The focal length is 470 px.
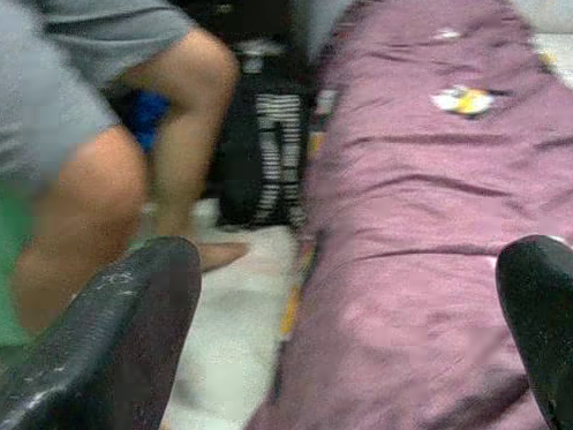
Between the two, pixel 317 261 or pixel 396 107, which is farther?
pixel 396 107

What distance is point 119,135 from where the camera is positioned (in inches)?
21.05

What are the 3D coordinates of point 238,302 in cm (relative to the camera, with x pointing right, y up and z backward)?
(-10.2, -18.7, -100.5)

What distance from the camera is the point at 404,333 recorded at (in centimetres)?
33.7

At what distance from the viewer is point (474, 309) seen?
35.1cm

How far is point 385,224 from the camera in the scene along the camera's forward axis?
0.48m

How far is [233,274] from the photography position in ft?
3.56

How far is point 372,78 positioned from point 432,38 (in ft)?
1.12

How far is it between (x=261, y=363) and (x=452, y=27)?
0.95 metres

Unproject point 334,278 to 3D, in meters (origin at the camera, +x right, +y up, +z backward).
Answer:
(0.046, -0.060, -0.443)

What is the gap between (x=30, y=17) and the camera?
0.57 metres

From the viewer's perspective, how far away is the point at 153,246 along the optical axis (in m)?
0.09

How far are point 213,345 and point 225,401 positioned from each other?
132 millimetres

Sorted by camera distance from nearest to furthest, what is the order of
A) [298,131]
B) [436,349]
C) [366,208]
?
[436,349] → [366,208] → [298,131]

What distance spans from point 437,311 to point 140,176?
35.1cm

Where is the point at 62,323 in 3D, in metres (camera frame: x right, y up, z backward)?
(-0.030, -0.015, -0.066)

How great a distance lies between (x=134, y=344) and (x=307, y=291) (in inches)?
18.24

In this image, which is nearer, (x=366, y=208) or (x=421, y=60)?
(x=366, y=208)

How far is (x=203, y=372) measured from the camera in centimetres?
85.6

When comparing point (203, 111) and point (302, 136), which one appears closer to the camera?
point (203, 111)

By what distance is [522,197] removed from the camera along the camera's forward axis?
49.8cm

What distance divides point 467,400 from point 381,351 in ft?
0.24

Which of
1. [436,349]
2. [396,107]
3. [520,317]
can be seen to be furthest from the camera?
[396,107]
